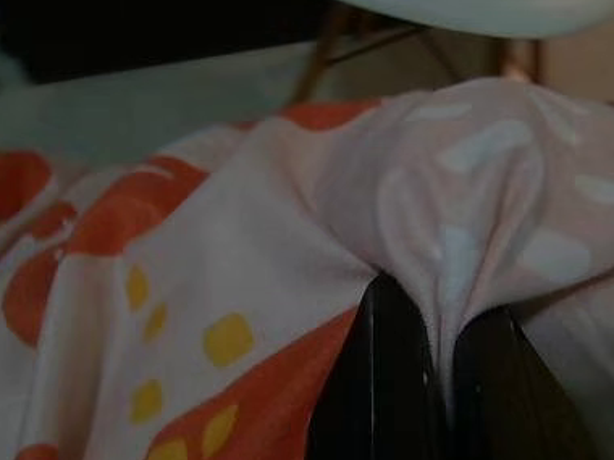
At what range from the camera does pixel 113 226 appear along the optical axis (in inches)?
7.29

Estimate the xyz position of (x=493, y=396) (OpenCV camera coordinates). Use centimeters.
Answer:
(2.2, 1.9, 7.5)

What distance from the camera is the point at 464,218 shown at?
0.316 ft

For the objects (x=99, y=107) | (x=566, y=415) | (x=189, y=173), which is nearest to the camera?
(x=566, y=415)

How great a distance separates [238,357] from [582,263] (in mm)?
63

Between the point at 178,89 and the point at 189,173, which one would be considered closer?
the point at 189,173

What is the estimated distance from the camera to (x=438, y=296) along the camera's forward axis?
8.9 cm

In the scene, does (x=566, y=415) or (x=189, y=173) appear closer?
(x=566, y=415)

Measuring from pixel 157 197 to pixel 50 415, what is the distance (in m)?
0.067

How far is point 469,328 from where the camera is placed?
84 mm

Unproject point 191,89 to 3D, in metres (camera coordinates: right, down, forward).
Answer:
(-0.174, -0.216, 1.003)

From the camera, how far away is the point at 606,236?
0.319 feet

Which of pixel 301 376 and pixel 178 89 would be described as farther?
pixel 178 89

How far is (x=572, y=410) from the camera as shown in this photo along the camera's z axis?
0.246 feet

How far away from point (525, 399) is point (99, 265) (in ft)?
0.416

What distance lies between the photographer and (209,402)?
4.73 inches

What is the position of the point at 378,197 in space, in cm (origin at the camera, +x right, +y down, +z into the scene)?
(1.2, -0.5, 10.7)

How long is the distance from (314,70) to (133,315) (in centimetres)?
76.5

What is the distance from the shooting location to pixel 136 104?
97.6 cm

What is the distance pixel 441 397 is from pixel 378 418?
0.037ft

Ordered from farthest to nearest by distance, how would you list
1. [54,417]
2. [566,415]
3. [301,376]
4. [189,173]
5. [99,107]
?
[99,107] → [189,173] → [54,417] → [301,376] → [566,415]

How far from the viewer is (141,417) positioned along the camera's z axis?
0.133 m
